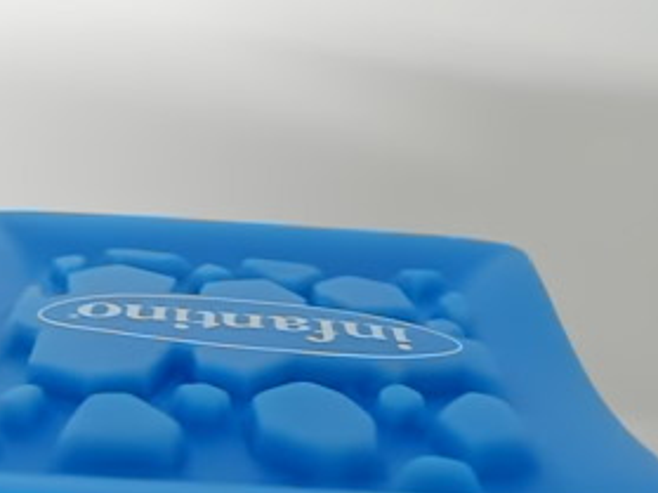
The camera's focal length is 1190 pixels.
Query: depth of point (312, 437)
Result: 7.7 centimeters.
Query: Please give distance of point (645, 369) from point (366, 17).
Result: 7.9 centimeters.
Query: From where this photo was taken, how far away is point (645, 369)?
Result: 21.5 centimeters.
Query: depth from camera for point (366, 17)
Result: 19.2 centimeters.
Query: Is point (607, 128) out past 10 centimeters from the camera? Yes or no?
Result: Yes.
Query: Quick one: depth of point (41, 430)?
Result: 7.8 centimeters.
